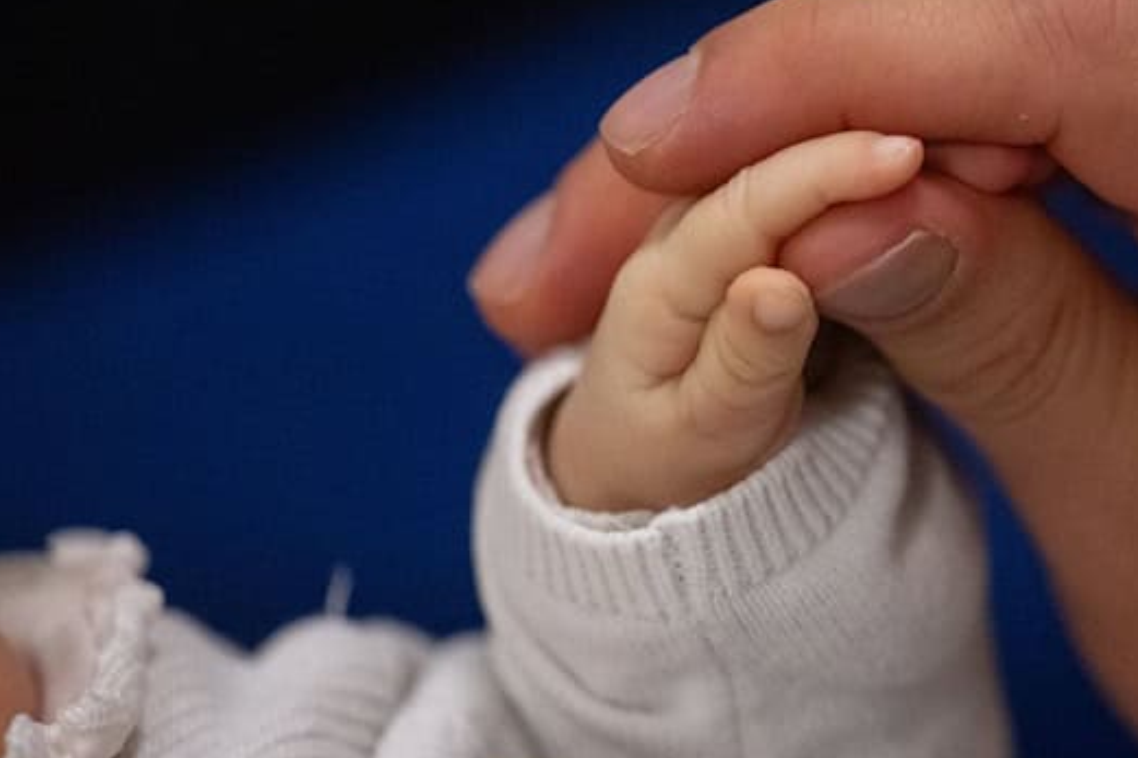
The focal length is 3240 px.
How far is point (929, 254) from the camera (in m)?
0.357
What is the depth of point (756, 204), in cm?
34.9
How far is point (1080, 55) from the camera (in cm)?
35.4
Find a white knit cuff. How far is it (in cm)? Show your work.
Location: (686, 534)
Opposite edges: (481, 538), (901, 464)
Span in pixels = sqrt((901 - 481)**2 + (538 - 464)**2) = 426 px
Real span ~ 5.0 cm
Depth = focal length * real span / span in pixels = 3240 * 5.0 / 426 = 38.0 cm
